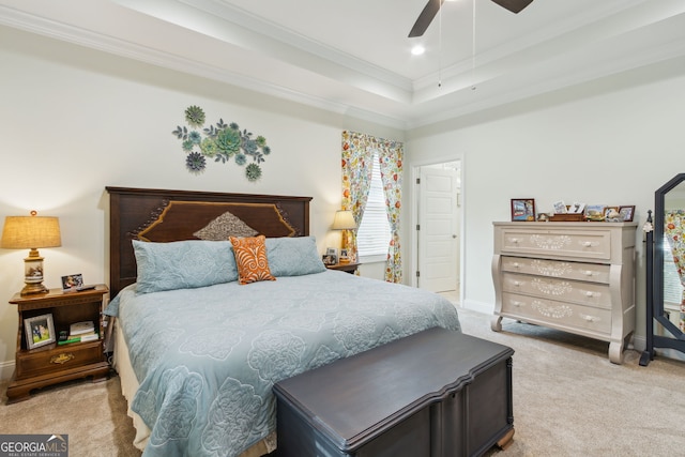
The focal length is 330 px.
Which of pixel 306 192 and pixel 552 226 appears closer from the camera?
pixel 552 226

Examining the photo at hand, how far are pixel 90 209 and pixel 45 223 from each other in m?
0.45

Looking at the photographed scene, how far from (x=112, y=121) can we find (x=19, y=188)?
2.83 feet

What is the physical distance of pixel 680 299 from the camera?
2.70 meters

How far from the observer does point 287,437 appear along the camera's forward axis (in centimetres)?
135

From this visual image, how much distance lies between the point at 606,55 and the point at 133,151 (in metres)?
4.41

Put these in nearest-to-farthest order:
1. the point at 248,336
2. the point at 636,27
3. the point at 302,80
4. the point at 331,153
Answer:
the point at 248,336 < the point at 636,27 < the point at 302,80 < the point at 331,153

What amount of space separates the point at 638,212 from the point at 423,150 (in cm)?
265

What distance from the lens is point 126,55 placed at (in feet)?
9.53

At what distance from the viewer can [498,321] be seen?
3576 millimetres

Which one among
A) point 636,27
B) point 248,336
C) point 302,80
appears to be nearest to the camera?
point 248,336

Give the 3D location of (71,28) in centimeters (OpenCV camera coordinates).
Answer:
(-217, -160, 262)

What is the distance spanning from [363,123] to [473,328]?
3033mm

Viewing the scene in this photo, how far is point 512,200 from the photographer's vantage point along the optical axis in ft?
12.7

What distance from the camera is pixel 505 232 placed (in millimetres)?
3492

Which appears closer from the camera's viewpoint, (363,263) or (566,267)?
(566,267)

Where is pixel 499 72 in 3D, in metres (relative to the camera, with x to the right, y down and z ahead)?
(1.66, -1.65, 3.47)

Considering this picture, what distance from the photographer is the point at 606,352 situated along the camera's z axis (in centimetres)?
298

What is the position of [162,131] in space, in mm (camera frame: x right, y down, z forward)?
(-1701, -918, 3098)

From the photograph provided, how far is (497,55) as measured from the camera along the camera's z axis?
3.46 metres

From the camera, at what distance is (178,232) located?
312 cm

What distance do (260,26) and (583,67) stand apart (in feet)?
10.5

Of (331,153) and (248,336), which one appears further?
(331,153)
